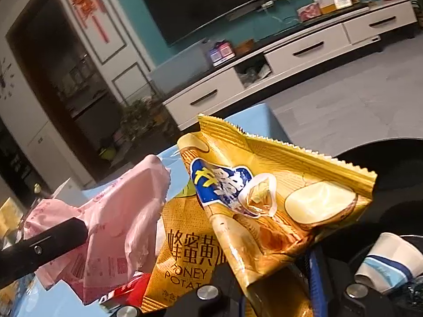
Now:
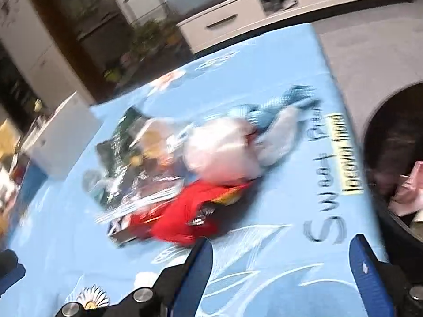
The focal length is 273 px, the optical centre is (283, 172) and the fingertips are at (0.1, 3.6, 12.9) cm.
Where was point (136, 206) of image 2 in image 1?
[117, 280]
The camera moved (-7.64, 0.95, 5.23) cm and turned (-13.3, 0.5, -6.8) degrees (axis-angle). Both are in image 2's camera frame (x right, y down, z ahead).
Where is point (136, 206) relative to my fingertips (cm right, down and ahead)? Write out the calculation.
Match in image 1: (117, 280)
Lens distortion: too large to triangulate
Estimated depth ≈ 23.3 cm
Right of the camera ≈ -14.2 cm
Down from the camera ≈ 3.3 cm
Offset = (right, down, depth) − fingertips = (-14.2, 3.3, 23.3) − (0.1, 3.6, 12.9) = (-14.3, -0.3, 10.4) cm
Would closing now pinch that exact spot? no
